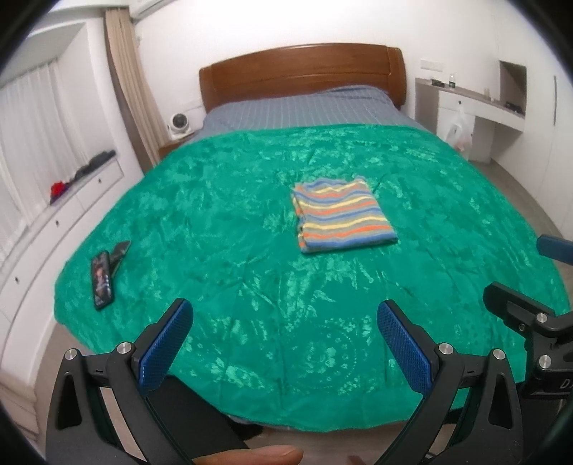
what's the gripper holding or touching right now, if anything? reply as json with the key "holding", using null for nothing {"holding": null}
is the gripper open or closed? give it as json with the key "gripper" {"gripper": "open"}
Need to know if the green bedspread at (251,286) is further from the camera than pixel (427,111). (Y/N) N
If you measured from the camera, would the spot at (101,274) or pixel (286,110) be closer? spot at (101,274)
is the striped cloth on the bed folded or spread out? the striped cloth is folded.
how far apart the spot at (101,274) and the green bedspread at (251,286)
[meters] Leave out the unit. 0.417
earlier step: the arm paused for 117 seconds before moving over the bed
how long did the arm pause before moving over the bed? 117 seconds
